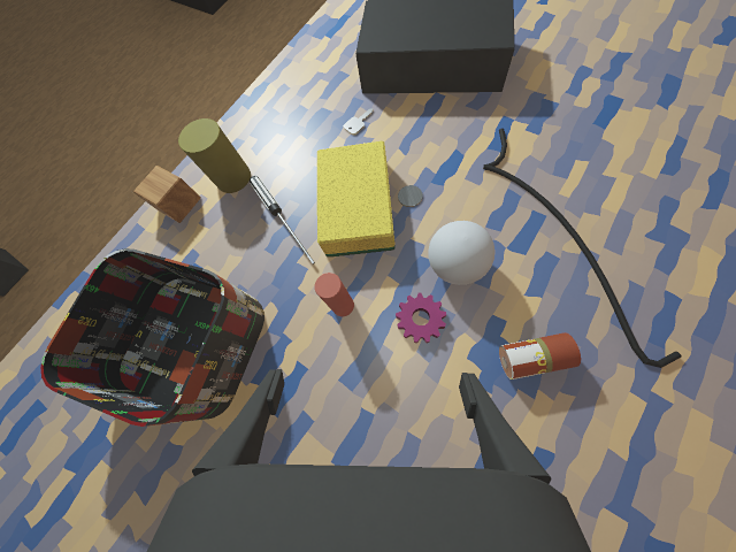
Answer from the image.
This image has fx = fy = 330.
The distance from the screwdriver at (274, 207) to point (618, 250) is 31.9 centimeters.
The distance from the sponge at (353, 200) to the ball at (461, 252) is 11.0 centimeters.
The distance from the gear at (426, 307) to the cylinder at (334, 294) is 8.5 centimeters.
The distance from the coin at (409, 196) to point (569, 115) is 18.8 centimeters.
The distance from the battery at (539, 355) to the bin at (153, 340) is 33.3 centimeters.
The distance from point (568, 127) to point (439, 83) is 14.1 centimeters.
